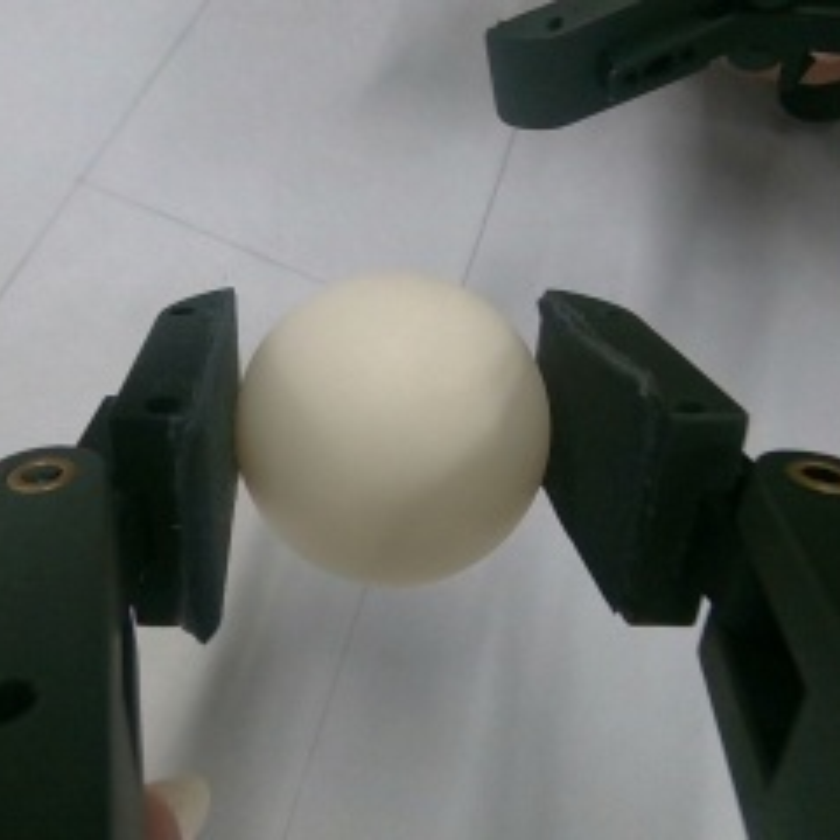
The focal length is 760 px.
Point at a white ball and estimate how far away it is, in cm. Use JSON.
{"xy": [393, 414], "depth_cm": 7.5}
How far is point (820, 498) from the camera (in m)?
0.068
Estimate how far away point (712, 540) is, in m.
0.076
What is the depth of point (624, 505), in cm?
7.9
